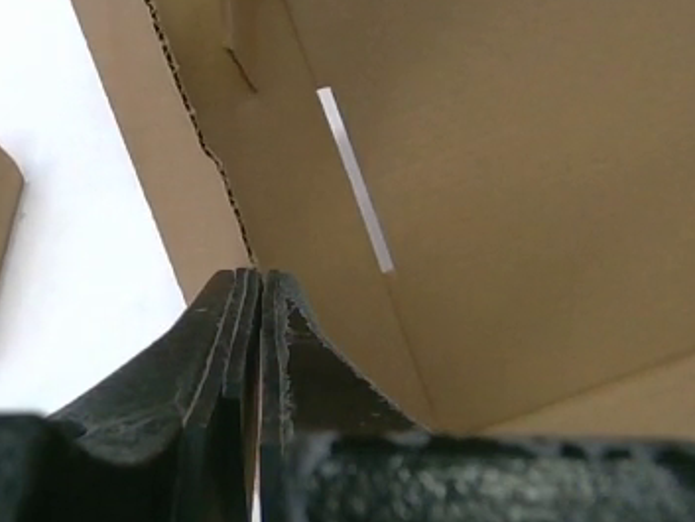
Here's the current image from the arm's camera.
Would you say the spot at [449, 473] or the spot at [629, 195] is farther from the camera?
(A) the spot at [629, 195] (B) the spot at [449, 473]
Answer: A
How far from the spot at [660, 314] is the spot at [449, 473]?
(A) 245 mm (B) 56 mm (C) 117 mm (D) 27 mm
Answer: A
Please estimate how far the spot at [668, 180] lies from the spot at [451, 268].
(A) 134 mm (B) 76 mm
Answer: B
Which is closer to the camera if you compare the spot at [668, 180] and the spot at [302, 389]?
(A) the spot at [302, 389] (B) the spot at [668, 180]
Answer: A
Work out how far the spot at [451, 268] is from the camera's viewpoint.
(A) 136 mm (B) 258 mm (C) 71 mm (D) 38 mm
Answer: B
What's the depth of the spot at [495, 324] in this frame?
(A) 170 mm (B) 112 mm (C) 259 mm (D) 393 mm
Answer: C
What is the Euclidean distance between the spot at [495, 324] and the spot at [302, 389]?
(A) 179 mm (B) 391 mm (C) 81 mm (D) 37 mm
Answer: A
